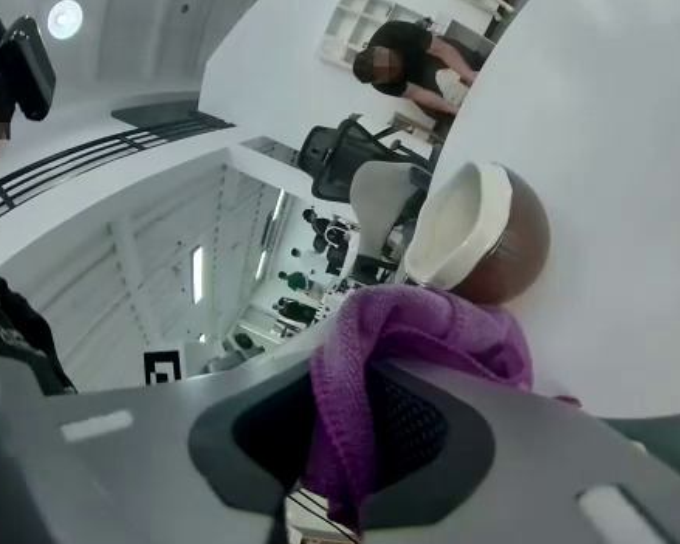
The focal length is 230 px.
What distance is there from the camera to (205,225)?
3261 millimetres

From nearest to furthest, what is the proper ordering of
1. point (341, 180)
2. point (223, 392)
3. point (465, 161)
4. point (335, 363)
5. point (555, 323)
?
point (223, 392) < point (335, 363) < point (555, 323) < point (465, 161) < point (341, 180)

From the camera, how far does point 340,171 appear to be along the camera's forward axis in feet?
4.523

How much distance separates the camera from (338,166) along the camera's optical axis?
1.358 m

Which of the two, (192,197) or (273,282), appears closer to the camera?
(192,197)

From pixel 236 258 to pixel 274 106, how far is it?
312.1 centimetres

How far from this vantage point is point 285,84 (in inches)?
100.01

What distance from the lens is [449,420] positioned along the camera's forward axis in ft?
0.204

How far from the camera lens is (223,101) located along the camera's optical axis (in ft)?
9.162

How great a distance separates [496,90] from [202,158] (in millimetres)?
2704

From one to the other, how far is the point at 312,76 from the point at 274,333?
5288 mm

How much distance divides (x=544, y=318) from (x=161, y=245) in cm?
335.0

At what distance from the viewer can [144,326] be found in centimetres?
266.8

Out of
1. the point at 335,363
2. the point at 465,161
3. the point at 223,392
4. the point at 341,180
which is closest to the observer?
the point at 223,392

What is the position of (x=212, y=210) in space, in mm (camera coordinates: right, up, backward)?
(-1956, 902, -3264)

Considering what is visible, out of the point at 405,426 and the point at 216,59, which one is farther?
the point at 216,59

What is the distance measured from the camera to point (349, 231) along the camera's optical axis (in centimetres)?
256.6

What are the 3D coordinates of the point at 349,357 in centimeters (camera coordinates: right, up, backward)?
(0.4, -3.4, -9.2)

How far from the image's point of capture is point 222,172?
9.954 feet

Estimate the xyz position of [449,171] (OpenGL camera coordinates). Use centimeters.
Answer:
(18.1, 16.1, -33.7)

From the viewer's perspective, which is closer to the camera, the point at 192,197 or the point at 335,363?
the point at 335,363

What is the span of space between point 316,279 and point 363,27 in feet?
15.895
